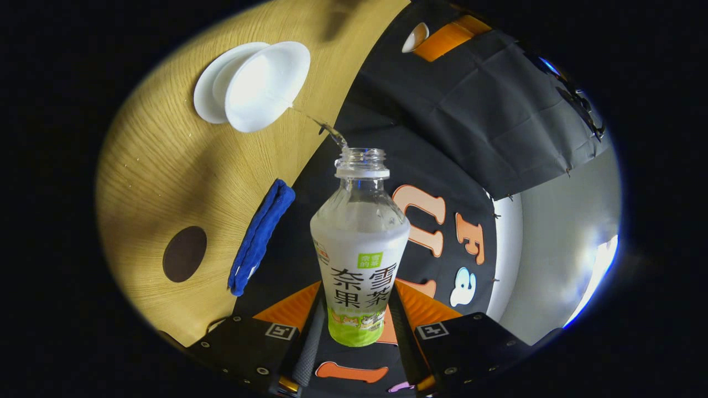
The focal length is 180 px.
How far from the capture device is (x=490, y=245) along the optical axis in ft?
2.904

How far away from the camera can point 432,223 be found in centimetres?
67.1

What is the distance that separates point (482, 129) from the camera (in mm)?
587

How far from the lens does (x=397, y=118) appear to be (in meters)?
0.715

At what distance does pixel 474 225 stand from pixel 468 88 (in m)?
0.827

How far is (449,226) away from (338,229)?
781 mm

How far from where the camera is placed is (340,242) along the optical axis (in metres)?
0.073

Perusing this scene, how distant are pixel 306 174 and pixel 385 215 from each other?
524mm

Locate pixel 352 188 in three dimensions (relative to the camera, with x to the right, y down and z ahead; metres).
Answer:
(-0.002, -0.009, 0.085)

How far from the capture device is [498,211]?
3.774 feet

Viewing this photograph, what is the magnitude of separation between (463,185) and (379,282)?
39.23 inches

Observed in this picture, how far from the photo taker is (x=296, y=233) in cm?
47.8

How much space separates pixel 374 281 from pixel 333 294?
0.095 ft

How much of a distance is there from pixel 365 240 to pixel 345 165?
0.135 ft

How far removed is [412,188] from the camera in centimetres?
69.0

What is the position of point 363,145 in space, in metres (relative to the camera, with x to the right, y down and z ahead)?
(0.030, -0.268, 0.672)

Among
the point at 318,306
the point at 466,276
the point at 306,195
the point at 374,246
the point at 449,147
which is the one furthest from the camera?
the point at 449,147

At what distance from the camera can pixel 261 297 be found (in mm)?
371

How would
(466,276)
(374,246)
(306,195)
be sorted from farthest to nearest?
1. (466,276)
2. (306,195)
3. (374,246)

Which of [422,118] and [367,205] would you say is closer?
[367,205]

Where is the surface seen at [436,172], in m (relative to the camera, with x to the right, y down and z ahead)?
(0.394, -0.177, 0.788)

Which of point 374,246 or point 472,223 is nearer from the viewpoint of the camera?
point 374,246

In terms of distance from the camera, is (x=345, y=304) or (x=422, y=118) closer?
(x=345, y=304)
